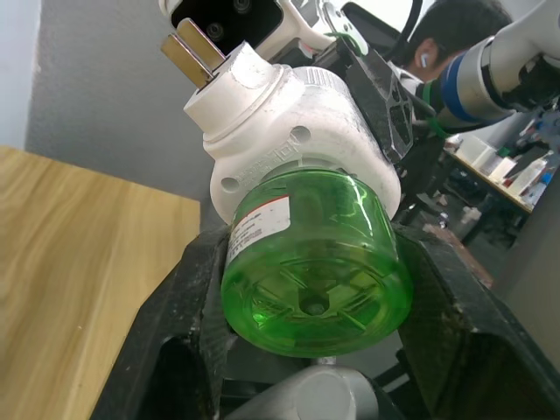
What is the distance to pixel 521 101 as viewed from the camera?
252mm

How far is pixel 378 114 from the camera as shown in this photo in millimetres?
107

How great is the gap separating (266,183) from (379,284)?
0.04 m

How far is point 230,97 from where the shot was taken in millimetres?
95

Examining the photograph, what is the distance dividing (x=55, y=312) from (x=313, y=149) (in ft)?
0.95

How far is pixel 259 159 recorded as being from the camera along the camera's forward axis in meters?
0.10

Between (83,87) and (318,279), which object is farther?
(83,87)

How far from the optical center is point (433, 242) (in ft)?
0.25

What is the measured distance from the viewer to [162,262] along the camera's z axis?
1.244 ft

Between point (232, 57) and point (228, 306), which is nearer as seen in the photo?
point (228, 306)

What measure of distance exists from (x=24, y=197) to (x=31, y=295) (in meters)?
0.14

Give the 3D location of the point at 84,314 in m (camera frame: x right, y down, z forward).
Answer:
(-0.165, 0.091, 0.293)

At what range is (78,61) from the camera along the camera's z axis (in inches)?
24.21

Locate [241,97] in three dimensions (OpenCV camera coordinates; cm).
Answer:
(-1.0, -3.1, 9.5)

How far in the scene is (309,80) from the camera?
0.10 metres
